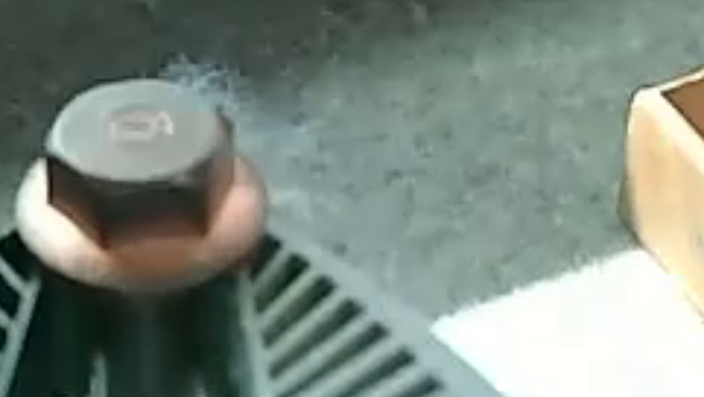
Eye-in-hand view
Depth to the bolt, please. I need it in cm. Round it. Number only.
11
